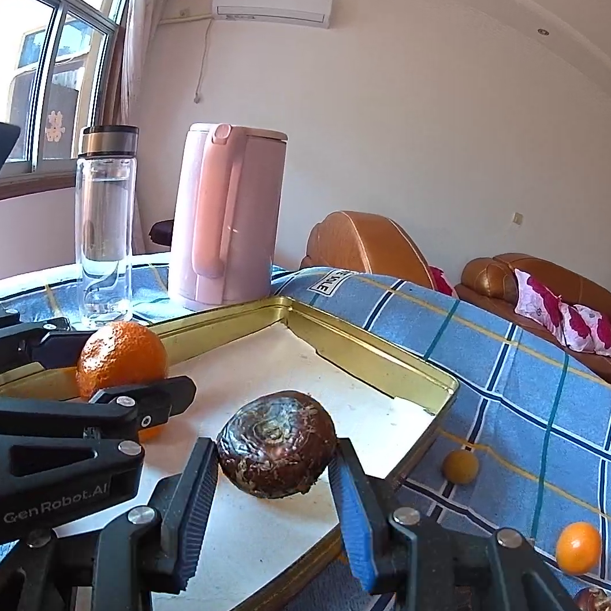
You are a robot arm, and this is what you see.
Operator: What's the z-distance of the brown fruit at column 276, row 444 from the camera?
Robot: 4.2 inches.
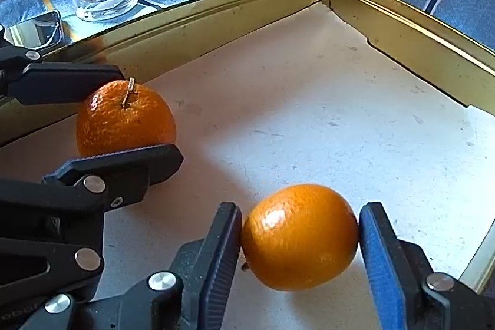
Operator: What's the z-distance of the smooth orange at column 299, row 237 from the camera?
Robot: 3.9 inches.
